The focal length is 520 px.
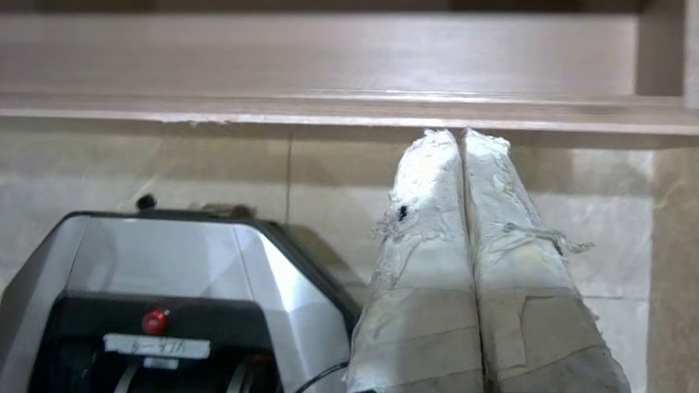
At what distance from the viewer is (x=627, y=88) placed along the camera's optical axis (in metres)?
0.52

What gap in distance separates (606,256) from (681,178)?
174mm

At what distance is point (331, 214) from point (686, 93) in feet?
1.89

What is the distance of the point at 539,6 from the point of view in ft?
1.76

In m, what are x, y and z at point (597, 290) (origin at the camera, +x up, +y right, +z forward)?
(-0.149, 0.391, 0.785)

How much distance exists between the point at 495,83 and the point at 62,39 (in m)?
0.51

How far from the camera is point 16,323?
0.70 metres

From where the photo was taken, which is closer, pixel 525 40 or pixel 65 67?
pixel 525 40

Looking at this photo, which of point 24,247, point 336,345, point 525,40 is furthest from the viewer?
point 24,247

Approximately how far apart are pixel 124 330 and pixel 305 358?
0.771 feet

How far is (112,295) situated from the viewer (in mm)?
682

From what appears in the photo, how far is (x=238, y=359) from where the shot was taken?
0.71 metres

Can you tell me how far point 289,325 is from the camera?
0.63 m

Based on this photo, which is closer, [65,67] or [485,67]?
[485,67]

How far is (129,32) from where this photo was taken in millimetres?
631

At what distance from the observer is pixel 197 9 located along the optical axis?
2.013ft

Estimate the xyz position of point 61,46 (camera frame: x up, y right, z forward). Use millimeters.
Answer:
(179, -338, 649)

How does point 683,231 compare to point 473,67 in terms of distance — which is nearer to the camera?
point 473,67

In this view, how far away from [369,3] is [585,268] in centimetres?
52.8

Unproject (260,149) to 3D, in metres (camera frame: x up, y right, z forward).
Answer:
(0.080, -0.148, 0.897)

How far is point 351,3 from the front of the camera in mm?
579

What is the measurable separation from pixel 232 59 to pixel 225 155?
0.32 metres

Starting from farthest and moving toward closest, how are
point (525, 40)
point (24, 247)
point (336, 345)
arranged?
point (24, 247) → point (336, 345) → point (525, 40)
